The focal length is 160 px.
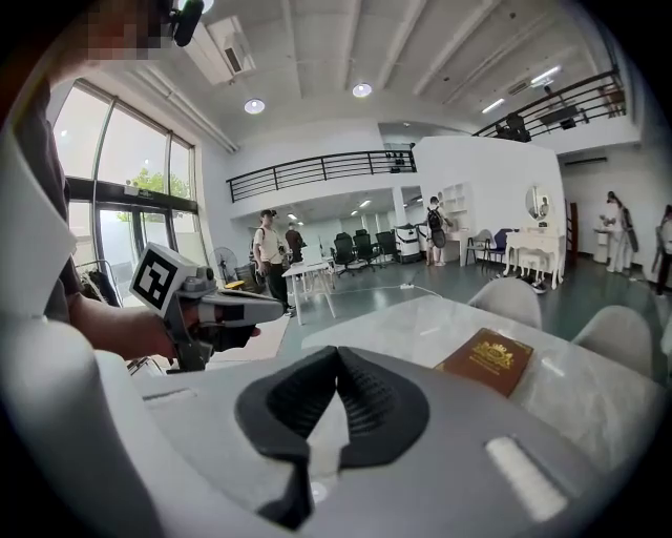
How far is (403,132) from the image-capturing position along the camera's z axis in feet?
17.45

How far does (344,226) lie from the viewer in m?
7.89

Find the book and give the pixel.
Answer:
(491,359)

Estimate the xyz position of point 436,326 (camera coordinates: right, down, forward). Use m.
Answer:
(0.337, 0.198, 0.473)

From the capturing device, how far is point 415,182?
4.51 meters

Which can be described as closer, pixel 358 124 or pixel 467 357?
pixel 467 357

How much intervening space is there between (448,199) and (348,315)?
3796 mm

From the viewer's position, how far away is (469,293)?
1931 mm

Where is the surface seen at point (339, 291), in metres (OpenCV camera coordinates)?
(0.040, 0.467, 3.132)

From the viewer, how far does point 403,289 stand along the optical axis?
8.602 ft

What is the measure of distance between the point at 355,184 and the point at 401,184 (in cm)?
151.4

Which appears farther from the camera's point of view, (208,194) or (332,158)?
(332,158)

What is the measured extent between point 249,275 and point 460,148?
6061mm

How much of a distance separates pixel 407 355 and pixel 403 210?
510.5cm

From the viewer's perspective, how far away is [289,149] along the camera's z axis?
13.471 feet

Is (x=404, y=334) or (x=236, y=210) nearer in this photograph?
(x=404, y=334)

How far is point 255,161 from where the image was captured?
4075 millimetres

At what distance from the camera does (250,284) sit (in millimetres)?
3893

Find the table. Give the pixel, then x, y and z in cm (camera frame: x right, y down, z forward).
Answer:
[420,322], at (29.9, 19.4, 51.7)
